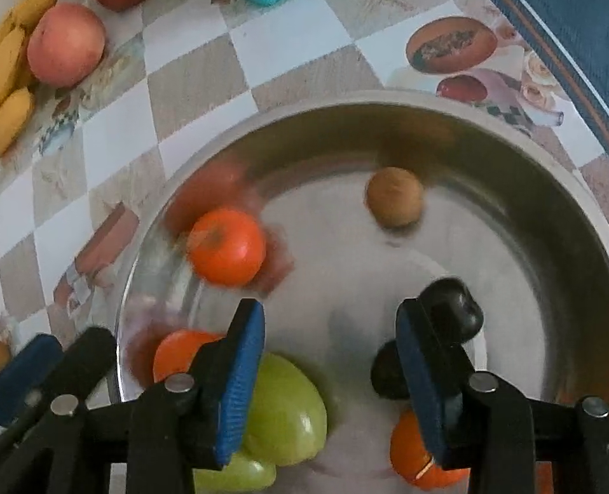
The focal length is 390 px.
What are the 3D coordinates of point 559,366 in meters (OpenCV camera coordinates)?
(0.105, 0.053, 0.133)

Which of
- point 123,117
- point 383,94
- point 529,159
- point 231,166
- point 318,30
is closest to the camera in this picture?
point 529,159

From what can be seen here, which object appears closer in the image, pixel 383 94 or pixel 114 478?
pixel 383 94

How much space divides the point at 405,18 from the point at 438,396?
0.199m

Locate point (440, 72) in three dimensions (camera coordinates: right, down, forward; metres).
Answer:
(0.069, -0.088, 0.176)

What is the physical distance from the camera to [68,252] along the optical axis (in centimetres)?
23.0

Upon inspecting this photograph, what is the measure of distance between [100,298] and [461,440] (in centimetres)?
21.5

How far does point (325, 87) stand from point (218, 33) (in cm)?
9.4

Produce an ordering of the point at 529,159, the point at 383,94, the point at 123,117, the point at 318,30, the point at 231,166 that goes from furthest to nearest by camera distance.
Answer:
the point at 123,117 → the point at 318,30 → the point at 231,166 → the point at 383,94 → the point at 529,159

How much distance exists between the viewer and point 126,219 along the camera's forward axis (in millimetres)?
218

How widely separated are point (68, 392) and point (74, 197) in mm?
177

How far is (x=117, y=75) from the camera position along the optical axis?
0.817 feet

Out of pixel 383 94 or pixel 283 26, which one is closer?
pixel 383 94

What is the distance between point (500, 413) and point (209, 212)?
5.75 inches

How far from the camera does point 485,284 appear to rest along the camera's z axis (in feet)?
0.504

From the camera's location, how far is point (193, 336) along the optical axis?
16.6cm

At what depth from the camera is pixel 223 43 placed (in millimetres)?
223

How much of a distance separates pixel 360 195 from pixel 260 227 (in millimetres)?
50

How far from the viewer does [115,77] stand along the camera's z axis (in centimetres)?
24.9

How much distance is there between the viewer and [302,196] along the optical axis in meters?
0.184

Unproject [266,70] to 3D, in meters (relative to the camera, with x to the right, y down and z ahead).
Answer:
(-0.023, -0.101, 0.207)

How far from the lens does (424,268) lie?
16.4 cm

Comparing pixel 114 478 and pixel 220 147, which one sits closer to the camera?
pixel 220 147
